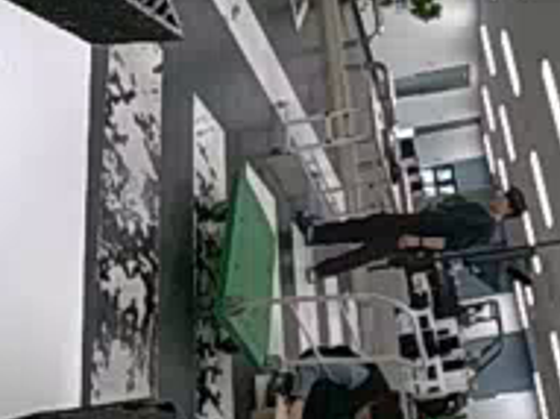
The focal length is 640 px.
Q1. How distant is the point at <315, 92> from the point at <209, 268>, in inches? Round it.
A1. 153

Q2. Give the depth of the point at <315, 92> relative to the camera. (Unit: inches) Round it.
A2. 262

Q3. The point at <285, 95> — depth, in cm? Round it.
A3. 527

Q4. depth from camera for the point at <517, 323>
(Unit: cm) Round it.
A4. 1115

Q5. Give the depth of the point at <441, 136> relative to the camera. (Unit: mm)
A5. 10683

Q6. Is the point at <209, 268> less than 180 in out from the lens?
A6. Yes

